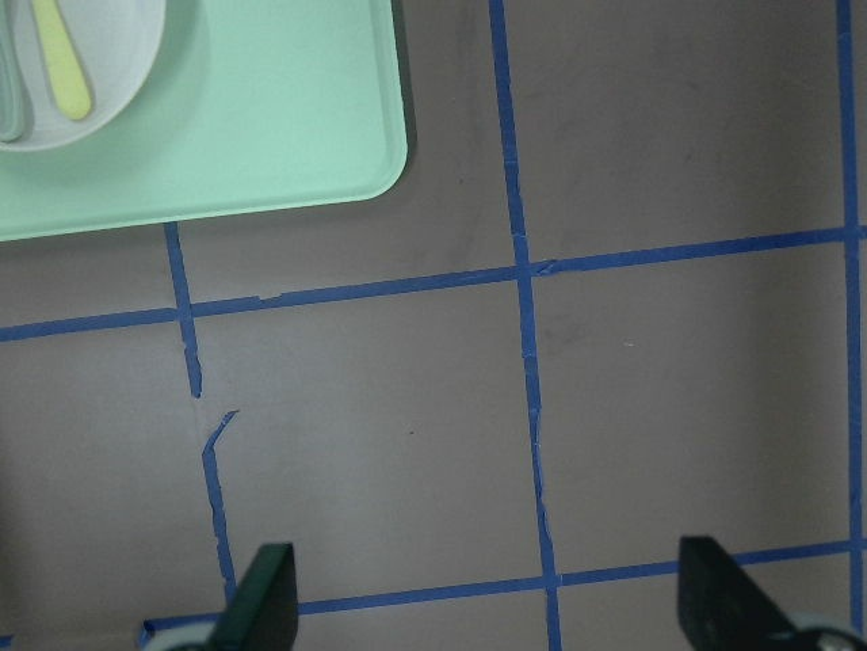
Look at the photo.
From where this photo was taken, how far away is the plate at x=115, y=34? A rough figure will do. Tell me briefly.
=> Close to 17 inches.
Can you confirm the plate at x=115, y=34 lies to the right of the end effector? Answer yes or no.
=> No.
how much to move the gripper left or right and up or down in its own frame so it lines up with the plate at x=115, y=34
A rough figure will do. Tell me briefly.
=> It's 9 inches to the left and 9 inches up.
